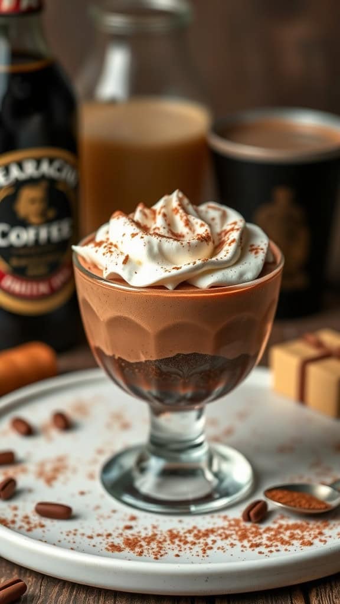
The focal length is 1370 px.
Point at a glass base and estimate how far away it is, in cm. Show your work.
Location: (178, 480)
Edge pixels: (102, 480), (253, 480)
Size in pixels = 253 − 102 = 151 px
True size ≈ 6.5 cm
Depth = focal length × true size ÷ size in pixels = 1370 × 6.5 ÷ 151 = 59.0 cm
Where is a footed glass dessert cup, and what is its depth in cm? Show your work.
Location: (177, 378)
Edge pixels: (177, 286), (177, 511)
Size in pixels = 511 − 286 = 225 px
True size ≈ 9.1 cm
Depth = focal length × true size ÷ size in pixels = 1370 × 9.1 ÷ 225 = 55.4 cm
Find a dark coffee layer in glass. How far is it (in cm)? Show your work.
Location: (177, 377)
Edge pixels: (106, 372), (244, 377)
Size in pixels = √((244 − 106)² + (377 − 372)²) = 138 px
True size ≈ 5.6 cm
Depth = focal length × true size ÷ size in pixels = 1370 × 5.6 ÷ 138 = 55.6 cm
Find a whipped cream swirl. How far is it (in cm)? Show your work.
Location: (178, 246)
Edge pixels: (75, 246), (267, 246)
Size in pixels = 267 − 75 = 192 px
True size ≈ 7.6 cm
Depth = focal length × true size ÷ size in pixels = 1370 × 7.6 ÷ 192 = 54.2 cm
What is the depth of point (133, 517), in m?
0.56
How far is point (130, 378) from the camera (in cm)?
55.8
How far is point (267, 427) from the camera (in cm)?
64.6
